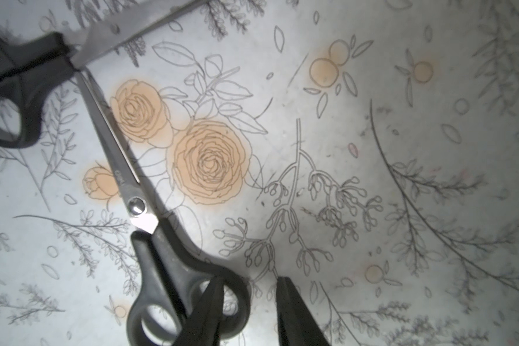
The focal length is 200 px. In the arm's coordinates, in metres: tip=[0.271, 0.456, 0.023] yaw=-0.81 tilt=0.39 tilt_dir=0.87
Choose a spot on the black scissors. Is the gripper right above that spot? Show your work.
Black scissors: at (37, 65)
Going straight down, the gripper lands at: (251, 279)
Error right in the picture: about -0.098 m
Error up in the picture: about 0.097 m
Picture right, in the arm's axes = (cos(yaw), sin(yaw)) = (cos(-0.81), sin(-0.81)) = (0.689, -0.724)
Picture up, in the arm's axes = (-sin(yaw), cos(yaw)) = (0.724, 0.689)
Move = error right * picture right + error up * picture up = -0.098 * (0.689, -0.724) + 0.097 * (0.724, 0.689) = (0.003, 0.138) m
New position = tip + move = (0.271, 0.456) + (0.003, 0.138) = (0.274, 0.594) m
Length of the move = sqrt(0.003^2 + 0.138^2) = 0.138 m
Lined up (within 0.02 m)? 0.138 >= 0.02, so no
